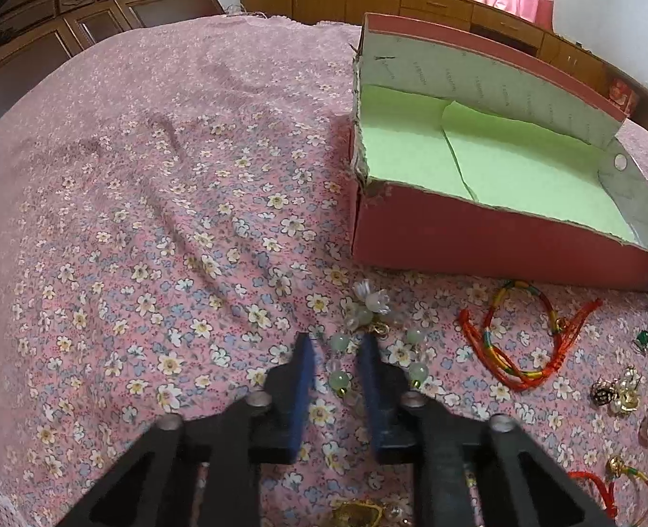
Which is the closer of the two, the spot at pixel [234, 103] or the spot at pixel [104, 295]? Answer in a sentence.
The closer one is the spot at pixel [104, 295].
how far between the spot at pixel [292, 302] and the spot at pixel [318, 137]
Round it. Answer in a sentence.
The distance is about 0.11 m.
How far does the spot at pixel [485, 263] lie from the point of view of this shot? Round it. Tell me briefly.
Close to 0.10 m.
Find the distance between the spot at pixel [539, 224] and the camera. Round it. Answer in a sentence.
Its depth is about 0.07 m.
From this vantage point, how far off is the spot at pixel [451, 163]? Round it. Answer in a sentence.
I'd say 0.17 m.
Are the camera and the spot at pixel [318, 137] more than 0.07 m apart? Write 1 for yes and 0 for no.
1
The spot at pixel [292, 302] — depth? Round it. Answer in a sentence.
That's 0.11 m.
